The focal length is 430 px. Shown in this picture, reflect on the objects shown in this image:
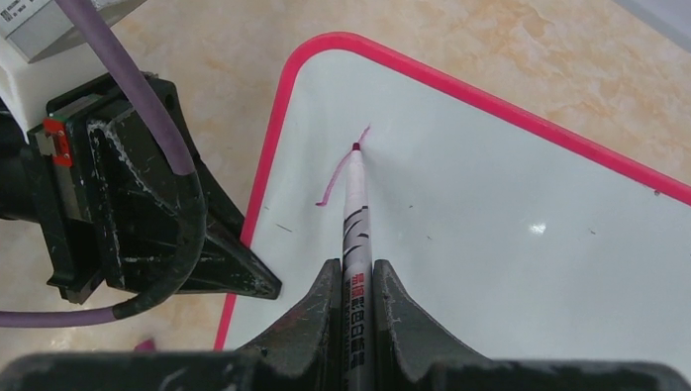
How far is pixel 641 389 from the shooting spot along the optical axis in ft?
0.10

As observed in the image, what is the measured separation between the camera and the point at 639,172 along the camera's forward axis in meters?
0.16

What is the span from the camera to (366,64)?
0.17 m

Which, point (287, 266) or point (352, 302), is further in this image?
point (287, 266)

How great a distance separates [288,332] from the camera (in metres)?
0.08

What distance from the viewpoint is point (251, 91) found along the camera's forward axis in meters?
0.39

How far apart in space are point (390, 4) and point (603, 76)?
0.739ft

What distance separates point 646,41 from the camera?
427 mm

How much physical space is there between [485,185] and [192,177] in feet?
0.37

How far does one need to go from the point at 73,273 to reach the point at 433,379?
0.22 m

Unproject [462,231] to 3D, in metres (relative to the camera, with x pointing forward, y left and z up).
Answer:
(0.190, -0.053, -0.016)

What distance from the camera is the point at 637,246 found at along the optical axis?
6.74 inches

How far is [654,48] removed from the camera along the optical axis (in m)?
0.43

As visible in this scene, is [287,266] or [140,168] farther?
[287,266]

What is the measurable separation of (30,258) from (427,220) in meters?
0.33

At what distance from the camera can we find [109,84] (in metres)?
0.20

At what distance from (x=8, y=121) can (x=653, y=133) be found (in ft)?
1.65

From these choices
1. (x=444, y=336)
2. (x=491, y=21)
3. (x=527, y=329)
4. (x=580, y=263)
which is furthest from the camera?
(x=491, y=21)

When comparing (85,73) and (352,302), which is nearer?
(352,302)

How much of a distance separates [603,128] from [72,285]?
0.44m

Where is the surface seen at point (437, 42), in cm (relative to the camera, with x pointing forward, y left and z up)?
(41.4, -8.9, 14.9)

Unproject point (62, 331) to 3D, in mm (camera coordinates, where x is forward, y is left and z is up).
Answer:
(341, 219, -106)

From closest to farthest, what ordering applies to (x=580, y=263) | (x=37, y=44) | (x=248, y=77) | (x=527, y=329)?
(x=37, y=44) < (x=580, y=263) < (x=527, y=329) < (x=248, y=77)
